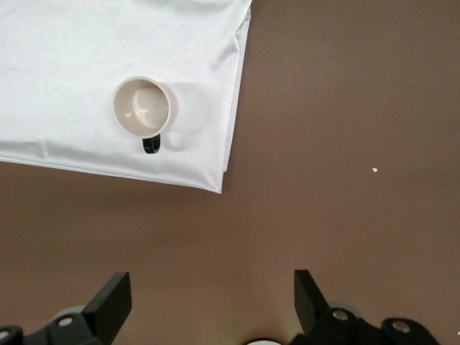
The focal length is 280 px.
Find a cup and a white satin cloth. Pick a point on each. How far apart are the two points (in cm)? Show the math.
Cup: pixel (141, 102), depth ~ 51.3 cm
White satin cloth: pixel (67, 52), depth ~ 49.4 cm
Offset in the image plane ~ 15.3 cm
Depth offset = 51.3 - 49.4 = 1.9 cm
Distance = sqrt(offset in the image plane**2 + depth offset**2) = sqrt(15.3**2 + 1.9**2) = 15.4 cm
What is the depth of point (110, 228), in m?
0.580
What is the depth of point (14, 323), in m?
0.644
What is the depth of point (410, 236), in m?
0.579
